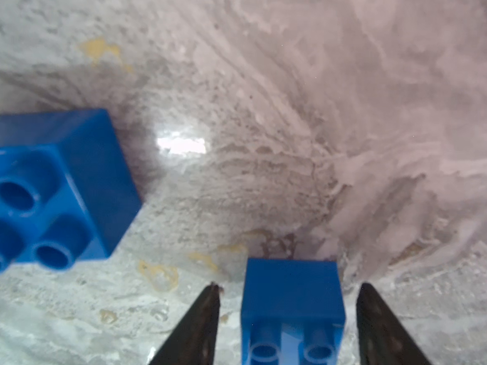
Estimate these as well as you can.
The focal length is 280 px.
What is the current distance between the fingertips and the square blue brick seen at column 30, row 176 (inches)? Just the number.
3.1
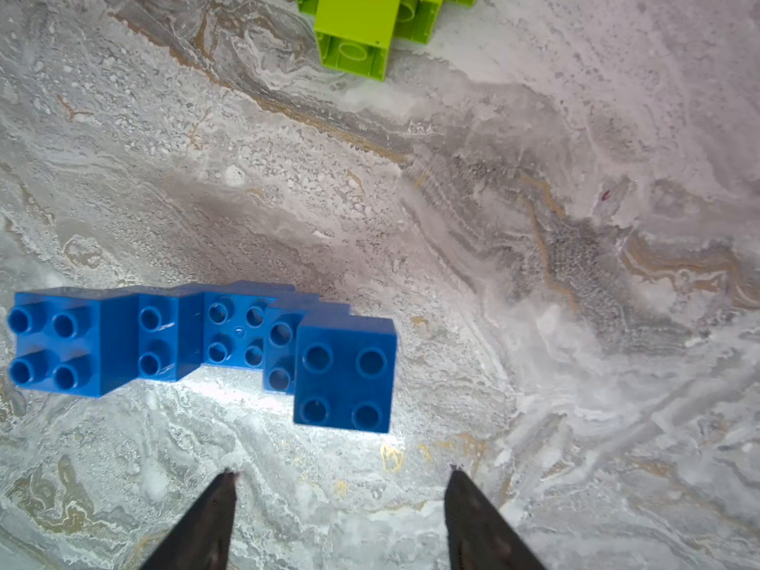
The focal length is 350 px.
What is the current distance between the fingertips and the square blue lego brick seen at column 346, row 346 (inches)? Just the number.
1.5
